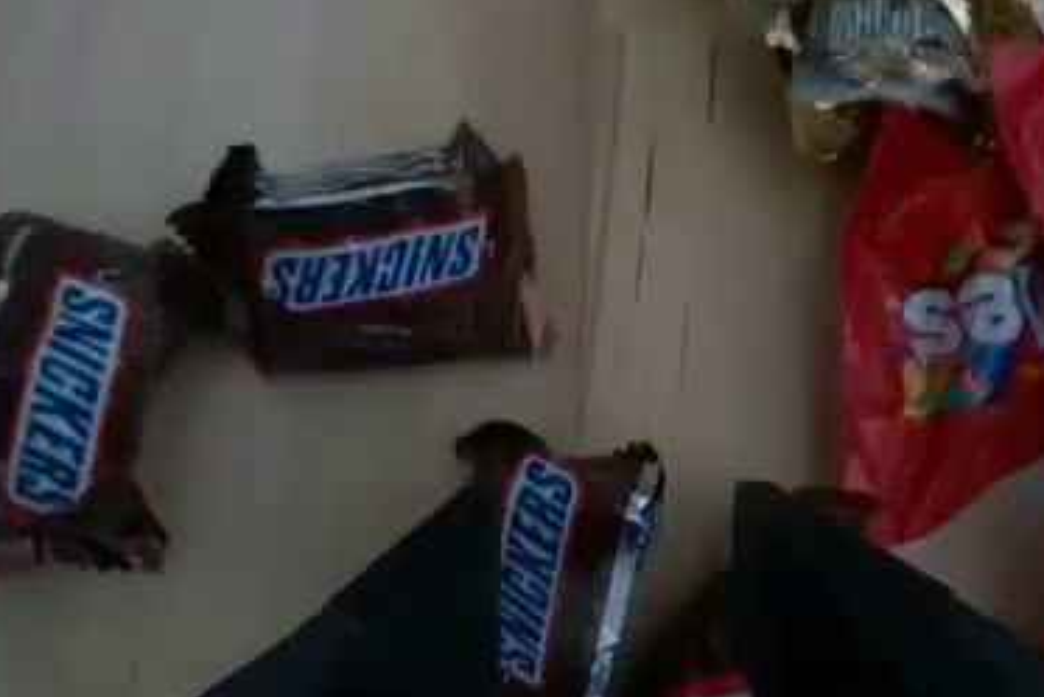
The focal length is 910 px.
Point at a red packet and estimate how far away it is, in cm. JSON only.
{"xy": [964, 334], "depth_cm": 13.6}
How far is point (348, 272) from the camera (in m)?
0.120
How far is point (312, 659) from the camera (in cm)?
6.5
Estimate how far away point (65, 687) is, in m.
0.125
